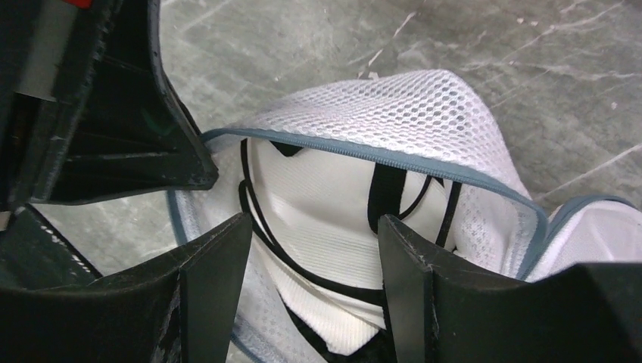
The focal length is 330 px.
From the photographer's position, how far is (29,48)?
3.15 inches

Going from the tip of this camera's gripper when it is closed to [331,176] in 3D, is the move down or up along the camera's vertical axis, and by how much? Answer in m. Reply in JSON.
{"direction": "up", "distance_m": 0.021}

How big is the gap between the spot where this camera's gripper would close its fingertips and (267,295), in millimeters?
53

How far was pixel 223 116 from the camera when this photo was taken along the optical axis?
0.261 metres

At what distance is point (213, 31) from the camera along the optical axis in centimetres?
27.1

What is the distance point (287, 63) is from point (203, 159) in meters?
0.133

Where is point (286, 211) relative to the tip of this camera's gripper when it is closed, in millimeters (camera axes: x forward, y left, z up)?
(43, 18, 0)

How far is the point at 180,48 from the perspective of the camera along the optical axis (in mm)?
271

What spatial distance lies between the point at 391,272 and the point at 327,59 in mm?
193

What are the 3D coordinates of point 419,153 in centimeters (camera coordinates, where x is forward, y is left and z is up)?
(12.6, -3.5, 1.0)

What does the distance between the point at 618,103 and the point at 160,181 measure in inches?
12.28

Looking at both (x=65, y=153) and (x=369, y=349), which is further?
(x=369, y=349)

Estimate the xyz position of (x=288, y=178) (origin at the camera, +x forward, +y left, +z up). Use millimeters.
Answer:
(193, 23, 1)

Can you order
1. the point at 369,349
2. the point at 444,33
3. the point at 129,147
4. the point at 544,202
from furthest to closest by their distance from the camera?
the point at 444,33
the point at 544,202
the point at 369,349
the point at 129,147

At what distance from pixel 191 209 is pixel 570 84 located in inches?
10.99

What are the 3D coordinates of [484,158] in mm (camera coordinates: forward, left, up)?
(129, -62, 9)

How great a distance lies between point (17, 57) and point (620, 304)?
0.123 m

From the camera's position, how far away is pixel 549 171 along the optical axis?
238mm

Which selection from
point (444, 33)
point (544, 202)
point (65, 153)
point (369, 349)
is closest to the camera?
point (65, 153)

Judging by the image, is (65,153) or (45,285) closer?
(65,153)

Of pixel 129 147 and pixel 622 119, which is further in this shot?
pixel 622 119

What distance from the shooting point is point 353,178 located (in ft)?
0.621

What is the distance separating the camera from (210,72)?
0.874 ft

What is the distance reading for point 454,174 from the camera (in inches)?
4.86

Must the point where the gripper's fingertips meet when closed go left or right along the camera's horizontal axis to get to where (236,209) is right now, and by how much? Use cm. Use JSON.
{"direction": "left", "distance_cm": 4.7}

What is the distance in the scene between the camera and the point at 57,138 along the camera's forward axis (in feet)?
0.340

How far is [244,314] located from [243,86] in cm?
17.6
